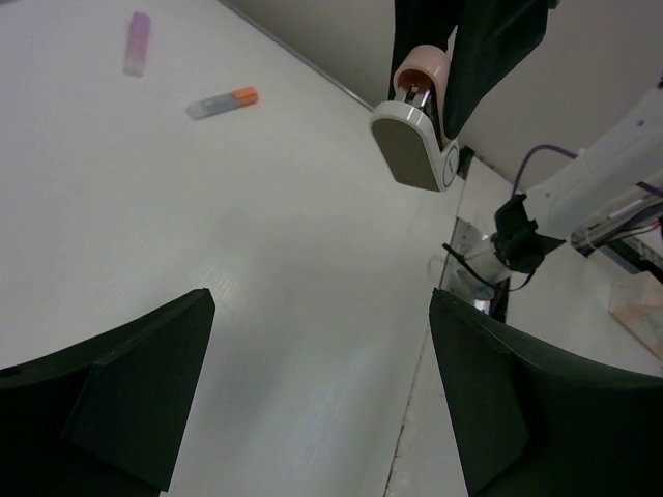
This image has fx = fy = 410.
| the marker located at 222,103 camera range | 59 cm. |
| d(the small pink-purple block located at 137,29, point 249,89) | 18 cm. |
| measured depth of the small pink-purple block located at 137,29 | 58 cm. |
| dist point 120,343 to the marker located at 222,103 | 56 cm. |
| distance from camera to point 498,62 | 19 cm. |
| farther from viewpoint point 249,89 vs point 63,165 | Point 249,89. |
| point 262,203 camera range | 54 cm. |
